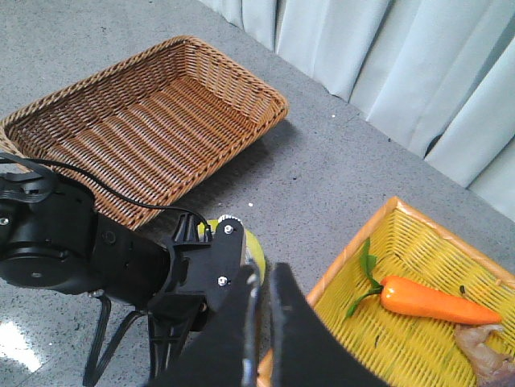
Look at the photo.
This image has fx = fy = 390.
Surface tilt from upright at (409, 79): 5°
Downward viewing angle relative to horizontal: 55°
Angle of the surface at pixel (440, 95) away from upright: 0°
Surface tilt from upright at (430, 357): 89°
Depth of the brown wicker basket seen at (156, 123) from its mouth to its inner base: 5.6 centimetres
